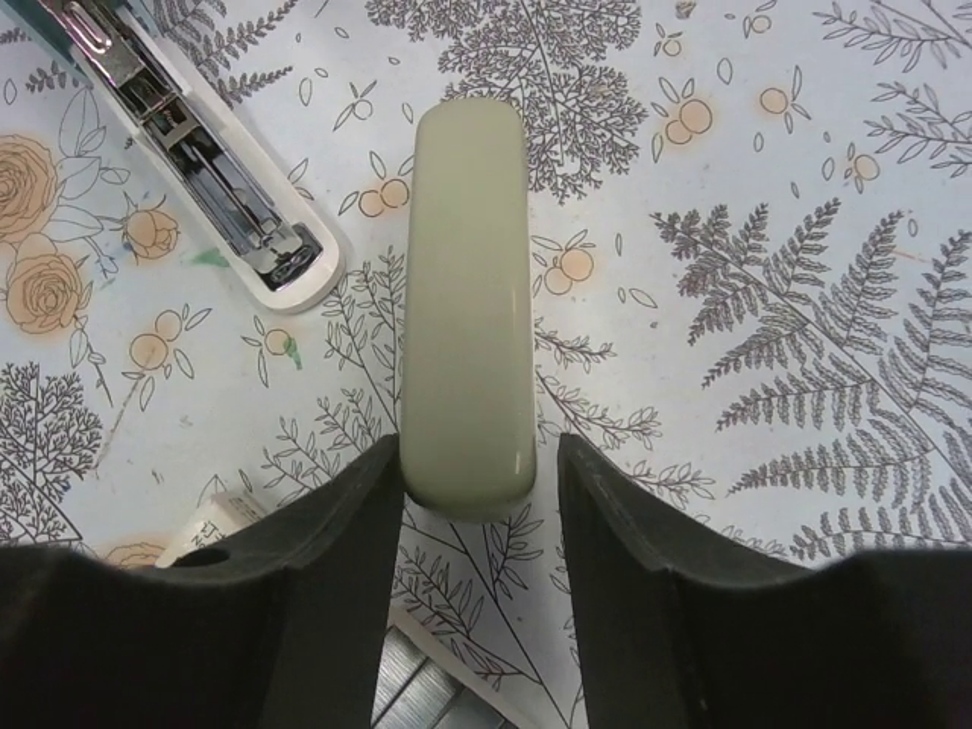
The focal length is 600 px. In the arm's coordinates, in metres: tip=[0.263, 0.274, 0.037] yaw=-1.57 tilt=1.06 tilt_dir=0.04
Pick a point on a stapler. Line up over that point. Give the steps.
Stapler: at (275, 242)
Going straight down, the gripper lands at: (481, 447)
Gap right in the picture ≈ -0.056 m
Gap up in the picture ≈ 0.056 m
Picture right, in the arm's axes = (cos(yaw), sin(yaw)) = (cos(-1.57), sin(-1.57)) = (0.001, -1.000)
Picture up, in the arm's axes = (-sin(yaw), cos(yaw)) = (1.000, 0.001)
Move = gap right * picture right + gap up * picture up = -0.056 * (0.001, -1.000) + 0.056 * (1.000, 0.001) = (0.056, 0.056) m
New position = tip + move = (0.263, 0.274) + (0.056, 0.056) = (0.319, 0.330) m
Distance to move = sqrt(0.056^2 + 0.056^2) = 0.079 m
Lined up to begin with (within 0.02 m)? 0.079 >= 0.02, so no
